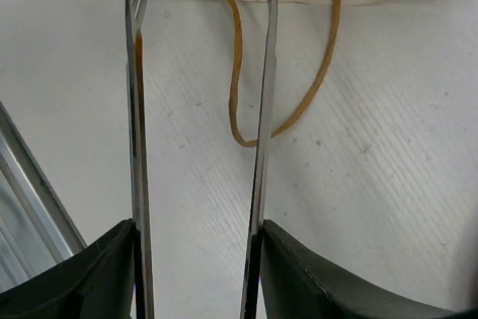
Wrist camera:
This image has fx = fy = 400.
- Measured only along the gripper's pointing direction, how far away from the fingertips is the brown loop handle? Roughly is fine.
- Approximately 15cm.
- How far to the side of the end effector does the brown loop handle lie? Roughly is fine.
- Just about 9cm to the right.
